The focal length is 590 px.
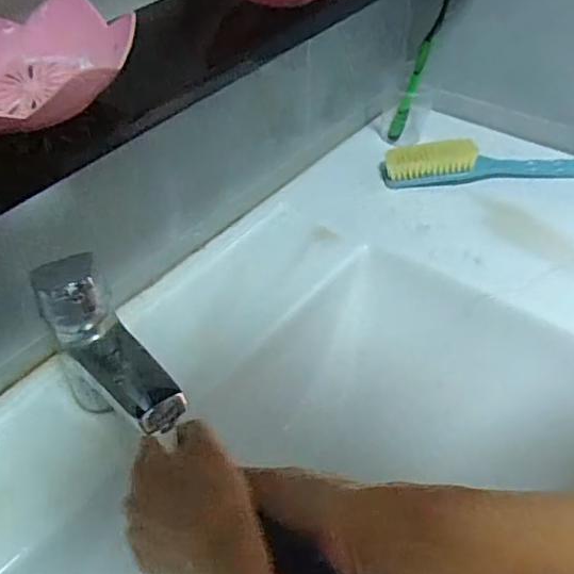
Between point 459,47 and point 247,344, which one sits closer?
point 247,344

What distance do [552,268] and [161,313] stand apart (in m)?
0.351

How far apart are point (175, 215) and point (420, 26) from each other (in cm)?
34.5

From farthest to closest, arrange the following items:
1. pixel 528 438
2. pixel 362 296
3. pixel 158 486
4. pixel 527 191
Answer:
1. pixel 527 191
2. pixel 362 296
3. pixel 528 438
4. pixel 158 486

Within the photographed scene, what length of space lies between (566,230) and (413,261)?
0.149m

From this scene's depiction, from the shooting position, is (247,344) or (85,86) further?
(247,344)

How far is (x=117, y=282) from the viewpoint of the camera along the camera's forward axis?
0.504 meters

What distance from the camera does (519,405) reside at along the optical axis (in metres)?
0.504

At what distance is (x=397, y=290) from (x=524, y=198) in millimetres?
188

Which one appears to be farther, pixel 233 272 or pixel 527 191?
pixel 527 191

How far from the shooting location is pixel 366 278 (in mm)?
556

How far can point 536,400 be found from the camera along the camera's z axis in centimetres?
50.1

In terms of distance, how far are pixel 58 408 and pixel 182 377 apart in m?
0.103

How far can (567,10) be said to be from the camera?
1.945 ft

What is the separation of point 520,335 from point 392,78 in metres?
0.341

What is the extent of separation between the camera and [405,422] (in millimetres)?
516

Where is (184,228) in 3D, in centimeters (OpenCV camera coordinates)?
(-9.6, -5.5, 54.9)

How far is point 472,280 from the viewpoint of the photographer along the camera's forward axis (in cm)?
55.1

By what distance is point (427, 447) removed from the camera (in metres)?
0.508

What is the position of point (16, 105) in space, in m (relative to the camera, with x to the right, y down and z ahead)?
(-0.130, -0.087, 0.277)

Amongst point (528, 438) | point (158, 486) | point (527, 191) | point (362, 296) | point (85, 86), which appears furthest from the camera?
point (527, 191)

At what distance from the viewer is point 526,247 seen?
57.5 centimetres

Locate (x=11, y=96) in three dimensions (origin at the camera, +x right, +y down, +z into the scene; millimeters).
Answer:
(-136, -94, 283)
